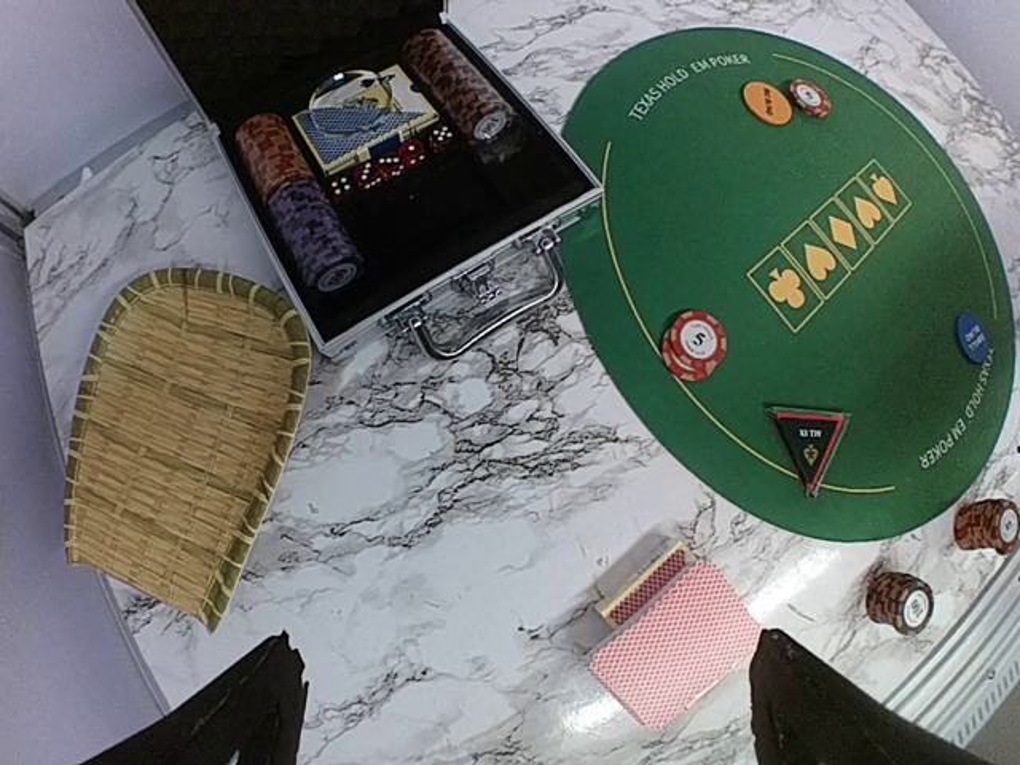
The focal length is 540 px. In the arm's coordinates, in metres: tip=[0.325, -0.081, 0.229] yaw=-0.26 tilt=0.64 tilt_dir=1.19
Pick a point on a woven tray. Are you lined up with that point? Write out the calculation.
Woven tray: at (193, 389)
Going straight down, the gripper lands at: (492, 560)
Gap right in the image ≈ -0.198 m
Gap up in the image ≈ 0.103 m
Image right, in the arm's axes = (cos(yaw), sin(yaw)) = (cos(-0.26), sin(-0.26)) = (0.966, -0.257)
Image up, in the arm's axes = (-sin(yaw), cos(yaw)) = (0.257, 0.966)
Move = gap right · image right + gap up · image up = -0.198 · (0.966, -0.257) + 0.103 · (0.257, 0.966) = (-0.165, 0.150) m
New position = tip + move = (0.325, -0.081) + (-0.165, 0.150) = (0.160, 0.069) m
Length of the move = √((-0.165)² + 0.150²) = 0.223 m
Lined up (within 0.02 m)? 0.223 ≥ 0.02, so no
